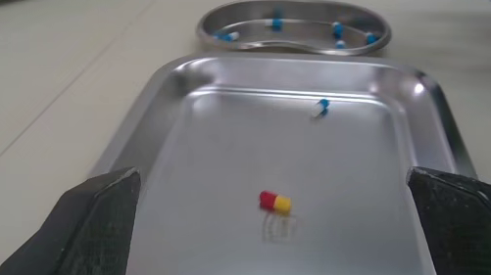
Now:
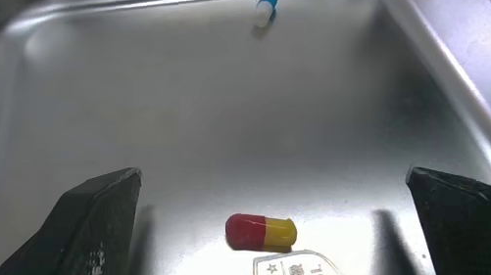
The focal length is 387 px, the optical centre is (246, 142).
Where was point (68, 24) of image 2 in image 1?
[217, 97]
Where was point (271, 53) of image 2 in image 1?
[314, 131]
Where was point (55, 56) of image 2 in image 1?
[206, 111]
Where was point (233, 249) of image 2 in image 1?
[260, 207]
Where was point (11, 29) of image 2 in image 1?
[190, 95]
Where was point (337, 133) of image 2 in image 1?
[331, 174]
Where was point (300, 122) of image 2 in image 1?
[314, 165]
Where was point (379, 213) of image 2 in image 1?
[335, 211]
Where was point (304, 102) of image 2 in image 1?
[321, 156]
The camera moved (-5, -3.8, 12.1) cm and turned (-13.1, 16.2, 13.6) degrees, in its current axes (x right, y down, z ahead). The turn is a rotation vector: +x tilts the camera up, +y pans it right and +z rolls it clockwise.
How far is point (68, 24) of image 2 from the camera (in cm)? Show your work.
In image 1: (217, 97)
Lens distortion: small
Without the rotation = (217, 97) rotated by (13.1, -16.2, -13.6) degrees = (74, 20)
Disparity in x = 74 − 68 = 6 px, too small to triangulate
Estimated depth ≈ 16.4 cm
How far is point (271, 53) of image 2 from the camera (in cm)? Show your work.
In image 1: (314, 131)
Lens distortion: small
Without the rotation = (314, 131) rotated by (13.1, -16.2, -13.6) degrees = (189, 38)
Disparity in x = 189 − 271 = -82 px
Pixels from centre = 189 − 246 = -57 px
Depth = (focal length × move right − pixels from centre × move ahead) ÷ disparity = (387 × (-5) − (-57) × 12.1) ÷ (-82) = (-1935 − (-689.7)) ÷ (-82) = -1245.3 ÷ (-82) = 15.2 cm
